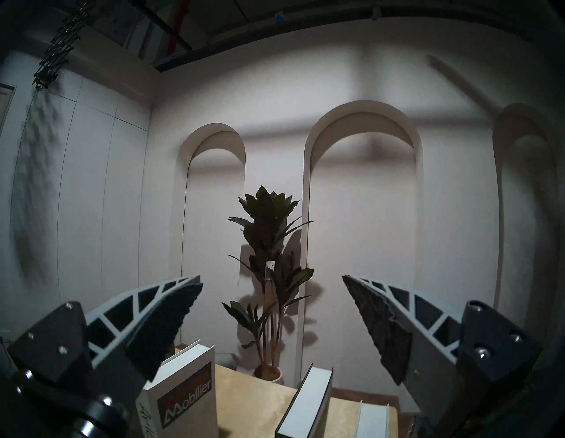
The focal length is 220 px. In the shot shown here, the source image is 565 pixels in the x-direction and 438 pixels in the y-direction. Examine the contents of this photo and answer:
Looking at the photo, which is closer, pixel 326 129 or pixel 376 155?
pixel 376 155

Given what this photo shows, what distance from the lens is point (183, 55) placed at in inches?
82.49

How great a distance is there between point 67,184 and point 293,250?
1.872 metres

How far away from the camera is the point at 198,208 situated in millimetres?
2122

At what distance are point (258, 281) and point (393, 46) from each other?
202.1cm

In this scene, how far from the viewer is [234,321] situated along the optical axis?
185.6cm

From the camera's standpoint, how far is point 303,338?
1.675m

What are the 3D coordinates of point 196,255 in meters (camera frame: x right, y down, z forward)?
(-0.788, 0.379, 2.083)

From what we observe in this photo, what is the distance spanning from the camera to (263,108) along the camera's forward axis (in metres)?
1.721

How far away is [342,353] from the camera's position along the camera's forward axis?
1554 mm

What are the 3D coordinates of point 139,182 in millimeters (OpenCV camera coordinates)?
(-1425, -359, 2104)

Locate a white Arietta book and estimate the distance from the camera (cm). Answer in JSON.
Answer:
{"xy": [184, 393], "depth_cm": 32.8}

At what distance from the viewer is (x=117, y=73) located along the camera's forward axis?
170.3cm

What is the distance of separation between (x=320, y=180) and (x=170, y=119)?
166.4cm

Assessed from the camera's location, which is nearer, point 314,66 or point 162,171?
point 314,66

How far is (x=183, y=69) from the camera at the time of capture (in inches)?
83.02

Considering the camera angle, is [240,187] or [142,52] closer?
[240,187]

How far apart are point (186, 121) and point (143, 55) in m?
2.103
